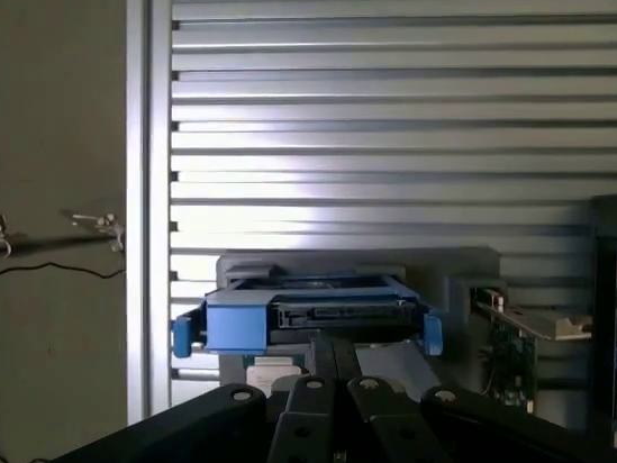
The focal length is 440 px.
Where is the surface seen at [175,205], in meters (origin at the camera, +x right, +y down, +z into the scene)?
(-0.107, -0.021, 0.354)

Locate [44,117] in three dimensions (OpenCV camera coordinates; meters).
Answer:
(-0.784, -0.339, 1.281)

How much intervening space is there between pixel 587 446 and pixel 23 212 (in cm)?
151.2

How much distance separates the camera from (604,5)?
1.105 ft

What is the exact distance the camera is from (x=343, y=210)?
34.9 cm

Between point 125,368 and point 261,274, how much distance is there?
115.4 centimetres

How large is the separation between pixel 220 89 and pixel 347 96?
0.101m

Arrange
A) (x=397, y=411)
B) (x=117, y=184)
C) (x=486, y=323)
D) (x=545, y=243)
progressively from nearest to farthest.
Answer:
(x=397, y=411) < (x=486, y=323) < (x=545, y=243) < (x=117, y=184)

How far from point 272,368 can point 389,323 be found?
164 mm

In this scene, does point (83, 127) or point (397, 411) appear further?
point (83, 127)

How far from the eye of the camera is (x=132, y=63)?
0.351 meters

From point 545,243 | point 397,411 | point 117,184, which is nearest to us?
point 397,411

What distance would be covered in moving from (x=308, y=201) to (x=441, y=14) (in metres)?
0.178

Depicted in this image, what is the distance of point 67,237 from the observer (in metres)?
0.691

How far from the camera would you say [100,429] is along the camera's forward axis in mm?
1280

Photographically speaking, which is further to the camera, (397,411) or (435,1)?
(435,1)

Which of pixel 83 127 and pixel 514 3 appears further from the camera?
pixel 83 127

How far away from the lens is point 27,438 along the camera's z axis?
1300 millimetres

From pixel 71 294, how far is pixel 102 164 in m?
0.395

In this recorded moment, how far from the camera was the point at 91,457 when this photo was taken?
3.08 inches

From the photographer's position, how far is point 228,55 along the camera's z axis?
0.349 meters

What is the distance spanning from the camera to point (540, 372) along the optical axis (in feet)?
1.140

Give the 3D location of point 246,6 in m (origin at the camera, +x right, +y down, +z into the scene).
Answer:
(-0.049, -0.179, 0.348)
